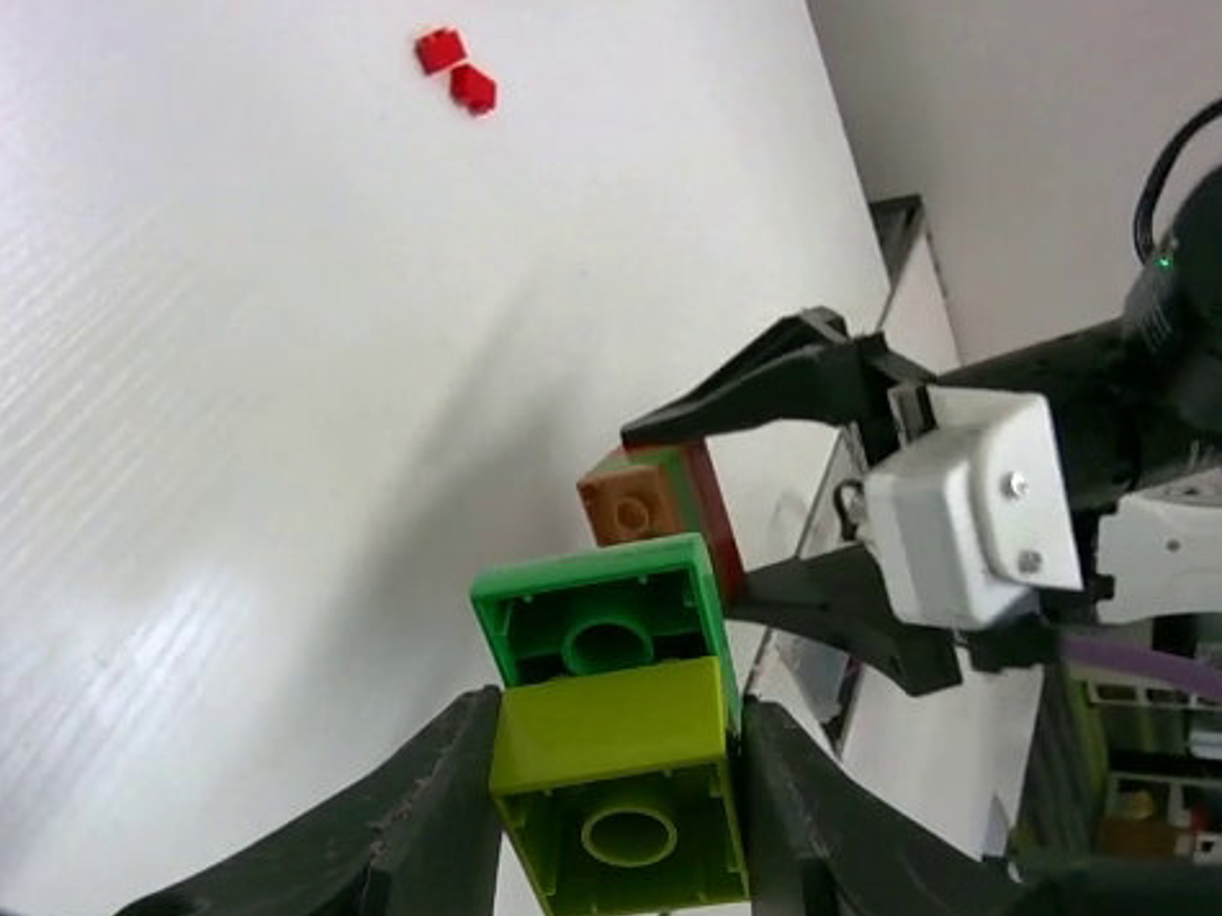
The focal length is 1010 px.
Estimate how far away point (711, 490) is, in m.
0.372
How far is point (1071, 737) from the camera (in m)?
4.872
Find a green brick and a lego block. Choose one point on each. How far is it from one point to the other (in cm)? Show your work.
Green brick: pixel (634, 605), depth ≈ 14.3 cm
Lego block: pixel (611, 786), depth ≈ 13.7 cm
Gap across the image ≈ 2.5 cm
Depth gap = 14.3 - 13.7 = 0.6 cm
Distance = sqrt(gap across the image^2 + depth gap^2) = sqrt(2.5^2 + 0.6^2) = 2.6 cm
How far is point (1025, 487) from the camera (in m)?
0.235
